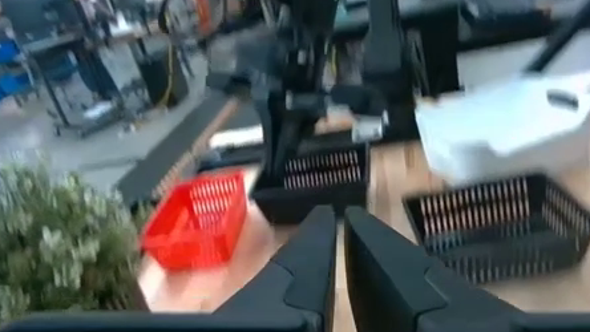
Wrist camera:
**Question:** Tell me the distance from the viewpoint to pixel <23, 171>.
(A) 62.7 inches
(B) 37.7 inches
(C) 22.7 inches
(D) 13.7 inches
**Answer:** D

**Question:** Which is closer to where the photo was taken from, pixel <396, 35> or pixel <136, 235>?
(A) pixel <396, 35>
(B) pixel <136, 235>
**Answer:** B

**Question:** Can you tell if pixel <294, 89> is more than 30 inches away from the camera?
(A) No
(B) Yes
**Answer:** A

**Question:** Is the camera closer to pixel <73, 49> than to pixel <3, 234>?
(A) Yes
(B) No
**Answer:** B

